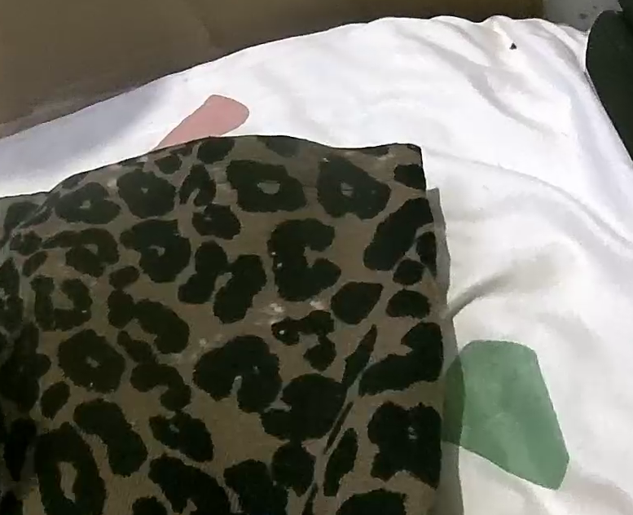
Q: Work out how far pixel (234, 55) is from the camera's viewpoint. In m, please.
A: 0.388 m
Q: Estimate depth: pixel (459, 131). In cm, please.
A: 25.9 cm
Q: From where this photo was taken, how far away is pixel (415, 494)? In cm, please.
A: 13.2 cm
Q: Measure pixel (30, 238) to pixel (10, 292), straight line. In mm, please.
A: 25 mm
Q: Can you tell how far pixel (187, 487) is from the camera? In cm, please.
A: 15.7 cm
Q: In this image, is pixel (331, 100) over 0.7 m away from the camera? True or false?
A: False
